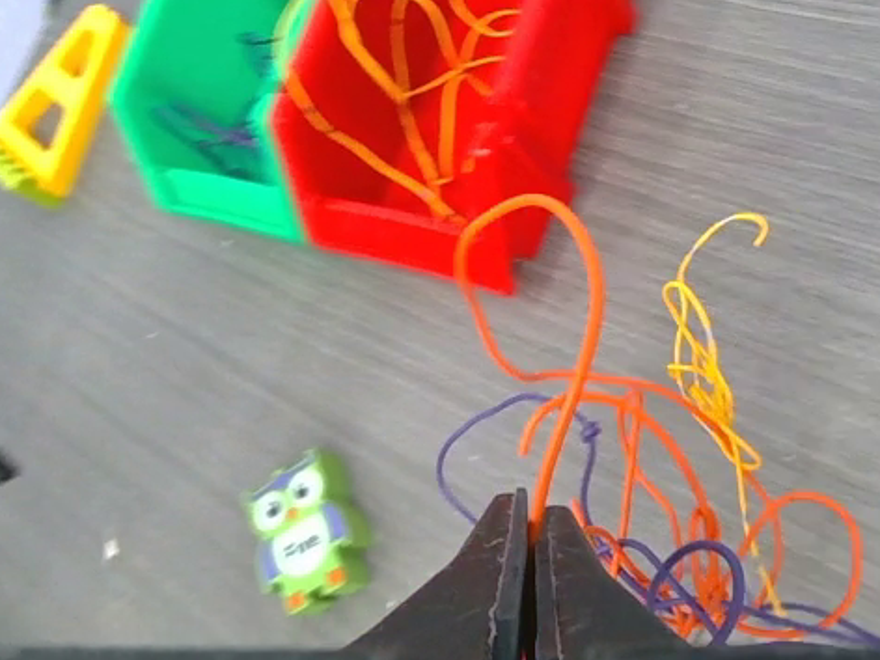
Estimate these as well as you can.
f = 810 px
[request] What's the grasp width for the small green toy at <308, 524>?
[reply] 0.056 m.
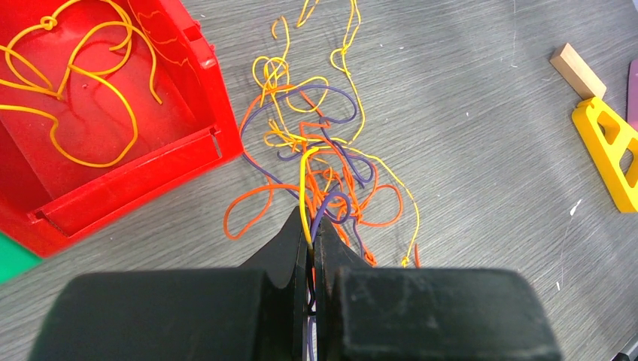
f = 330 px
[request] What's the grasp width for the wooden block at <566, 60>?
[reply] 0.028 m.
